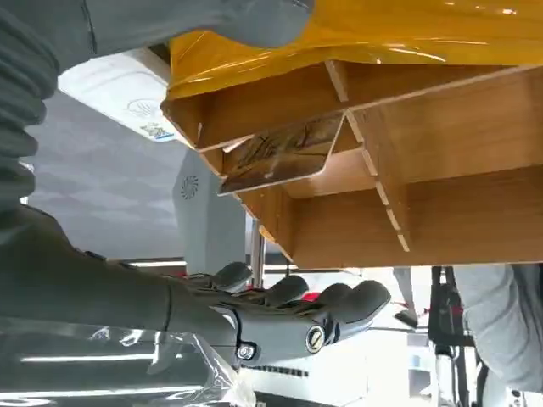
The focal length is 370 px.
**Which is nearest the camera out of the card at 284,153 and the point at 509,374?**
the card at 284,153

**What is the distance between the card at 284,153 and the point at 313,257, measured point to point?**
144 millimetres

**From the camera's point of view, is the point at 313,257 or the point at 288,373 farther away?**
the point at 288,373

